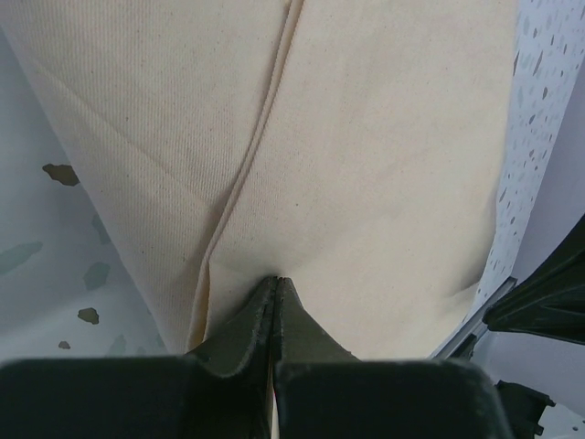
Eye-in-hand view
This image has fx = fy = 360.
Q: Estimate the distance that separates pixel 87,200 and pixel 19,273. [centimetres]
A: That's roughly 3 cm.
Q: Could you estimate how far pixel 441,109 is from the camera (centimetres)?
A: The depth is 20 cm.
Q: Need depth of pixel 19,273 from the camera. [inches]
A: I'd estimate 5 in.
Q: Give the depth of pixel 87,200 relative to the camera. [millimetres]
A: Depth: 129 mm.
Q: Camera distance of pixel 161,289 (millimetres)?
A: The depth is 123 mm.
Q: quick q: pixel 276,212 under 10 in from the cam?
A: yes
